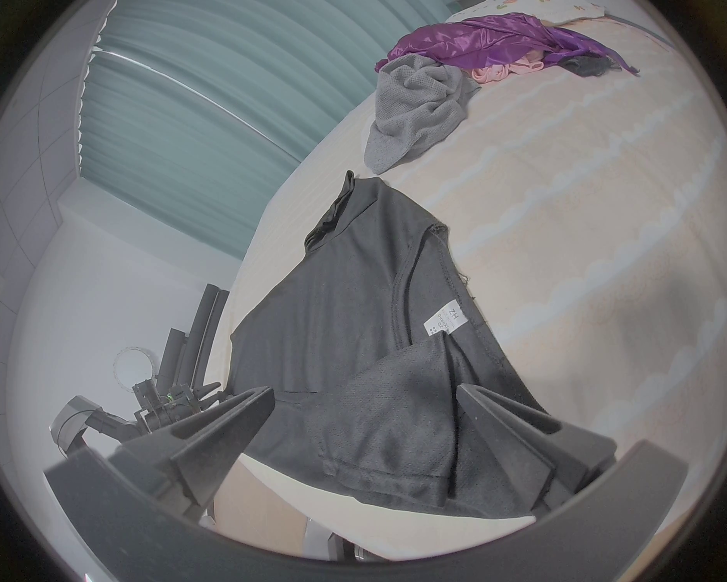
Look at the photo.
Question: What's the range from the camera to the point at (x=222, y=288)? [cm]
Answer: 209.2 centimetres from the camera.

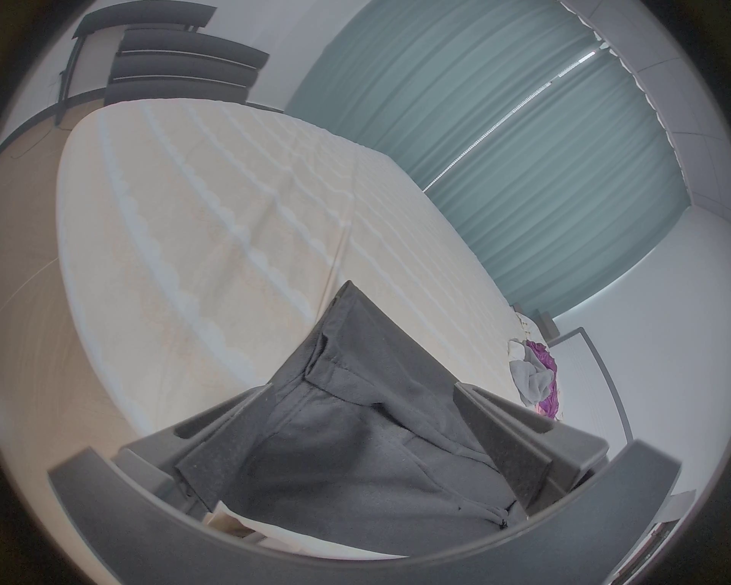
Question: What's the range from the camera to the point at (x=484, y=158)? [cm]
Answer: 114.2 centimetres from the camera.

